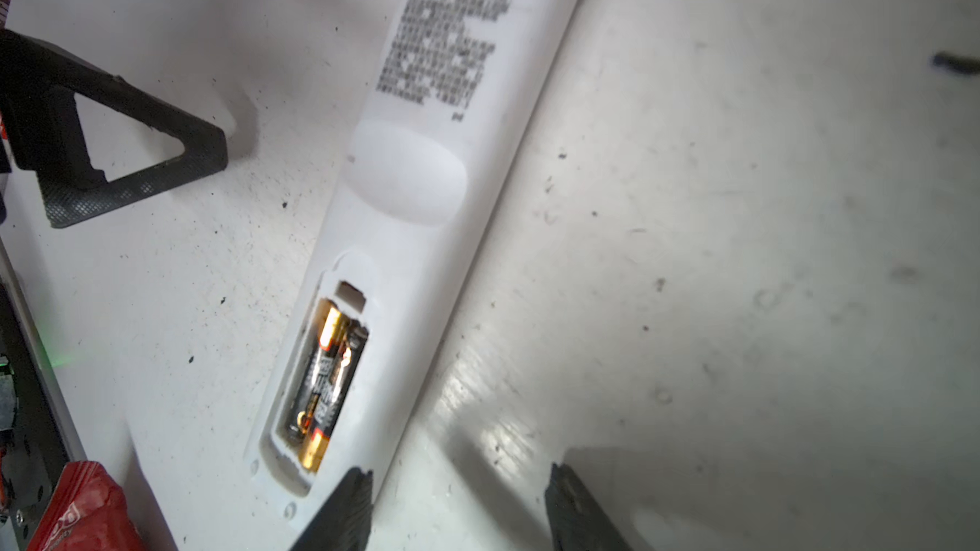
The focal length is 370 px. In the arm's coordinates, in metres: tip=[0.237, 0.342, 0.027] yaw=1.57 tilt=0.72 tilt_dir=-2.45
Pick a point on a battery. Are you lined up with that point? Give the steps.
Battery: pixel (324, 418)
Where the gripper would land if it went straight down: (482, 462)
Gap right in the image ~ -0.041 m
Gap up in the image ~ 0.012 m
Image right, in the arm's axes = (cos(yaw), sin(yaw)) = (cos(1.57), sin(1.57)) = (0.001, 1.000)
Image up, in the arm's axes = (-sin(yaw), cos(yaw)) = (-1.000, 0.001)
Move = gap right * image right + gap up * image up = -0.041 * (0.001, 1.000) + 0.012 * (-1.000, 0.001) = (-0.012, -0.041) m
Goal = tip + move = (0.237, 0.342) + (-0.012, -0.041) = (0.225, 0.301) m
Distance to move = sqrt((-0.012)**2 + (-0.041)**2) = 0.043 m
Lined up (within 0.02 m)? 0.043 >= 0.02, so no
